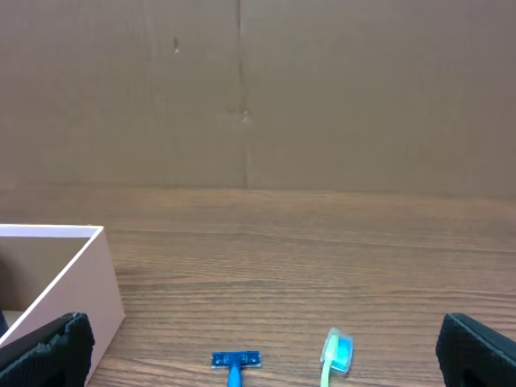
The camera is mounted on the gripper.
- range to the box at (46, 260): 33.8 cm.
- the box offset from gripper (L/R): 20.0 cm left.
